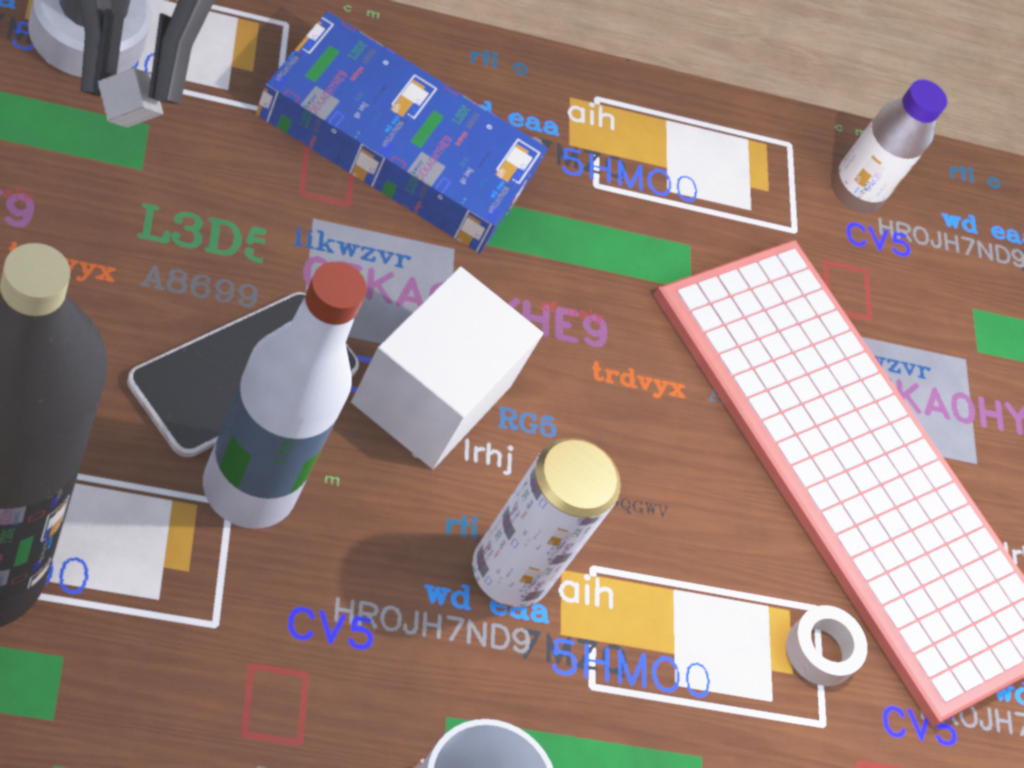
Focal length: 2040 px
lens-to-box near column 401, row 131 distance	1.4 m
Distance (the spot at column 724, row 277, the cube near column 128, row 98)	0.6 m
the cube near column 128, row 98 distance from viewpoint	1.0 m
camera-to-spot at column 724, row 277 distance	1.5 m
camera proximity the spot at column 170, row 107 vs the bottle near column 40, row 415	the bottle near column 40, row 415
range to the spot at column 461, row 56	1.5 m
the bottle near column 40, row 415–the box near column 401, row 131 distance	0.5 m
the spot at column 13, row 10 observed depth	1.4 m
